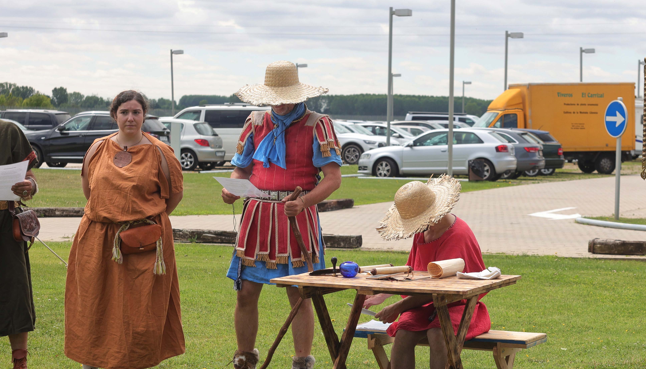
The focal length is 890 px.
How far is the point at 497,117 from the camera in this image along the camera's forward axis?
104 ft

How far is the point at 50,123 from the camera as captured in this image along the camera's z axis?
3026 centimetres

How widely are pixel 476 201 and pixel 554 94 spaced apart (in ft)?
44.2

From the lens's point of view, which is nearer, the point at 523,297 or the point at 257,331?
the point at 257,331

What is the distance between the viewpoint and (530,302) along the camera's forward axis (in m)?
8.16

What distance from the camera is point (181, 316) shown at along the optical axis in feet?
20.6

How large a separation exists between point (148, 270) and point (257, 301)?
949 mm

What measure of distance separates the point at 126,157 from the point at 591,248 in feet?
24.6

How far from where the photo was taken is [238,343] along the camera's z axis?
548 cm

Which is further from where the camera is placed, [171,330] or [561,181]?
[561,181]

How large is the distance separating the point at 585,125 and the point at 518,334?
27278 mm

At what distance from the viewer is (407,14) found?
33.7m

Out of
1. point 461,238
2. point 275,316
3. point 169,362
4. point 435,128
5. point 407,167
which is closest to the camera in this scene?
point 461,238

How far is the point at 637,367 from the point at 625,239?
7675mm

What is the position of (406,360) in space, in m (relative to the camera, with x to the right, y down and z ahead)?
(0.46, 0.97, 4.90)

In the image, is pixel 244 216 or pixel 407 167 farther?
pixel 407 167

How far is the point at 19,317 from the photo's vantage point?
535cm

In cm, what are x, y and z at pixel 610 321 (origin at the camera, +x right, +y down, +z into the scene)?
(242, 116, 738)

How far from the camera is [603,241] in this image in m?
11.1

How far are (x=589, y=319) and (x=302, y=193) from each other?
3359mm

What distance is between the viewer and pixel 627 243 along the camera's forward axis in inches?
430

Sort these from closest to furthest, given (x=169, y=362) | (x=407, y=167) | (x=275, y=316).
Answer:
(x=169, y=362) < (x=275, y=316) < (x=407, y=167)

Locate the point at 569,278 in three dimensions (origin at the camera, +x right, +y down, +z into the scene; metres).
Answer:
(2.64, 1.01, 9.41)
